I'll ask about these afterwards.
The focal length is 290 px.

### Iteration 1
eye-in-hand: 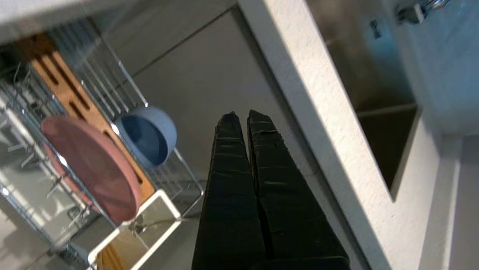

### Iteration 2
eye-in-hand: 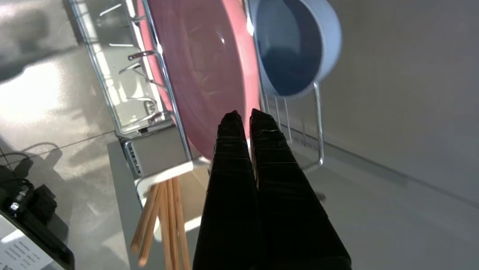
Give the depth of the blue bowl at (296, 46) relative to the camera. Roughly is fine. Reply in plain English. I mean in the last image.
Approximately 0.28 m.
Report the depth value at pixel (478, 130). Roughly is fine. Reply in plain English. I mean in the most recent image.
Around 0.29 m.
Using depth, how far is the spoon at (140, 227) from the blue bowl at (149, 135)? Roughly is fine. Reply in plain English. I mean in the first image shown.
approx 0.15 m
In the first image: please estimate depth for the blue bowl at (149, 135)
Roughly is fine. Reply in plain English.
I'd say 0.50 m.
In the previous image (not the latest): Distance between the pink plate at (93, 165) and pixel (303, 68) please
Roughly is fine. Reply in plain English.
Straight line: 0.33 m.
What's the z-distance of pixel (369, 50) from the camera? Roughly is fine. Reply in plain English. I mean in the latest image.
I'd say 0.37 m.
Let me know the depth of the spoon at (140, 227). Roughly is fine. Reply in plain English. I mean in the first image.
Around 0.46 m.
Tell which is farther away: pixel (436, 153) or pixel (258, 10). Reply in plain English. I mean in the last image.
That's pixel (436, 153).
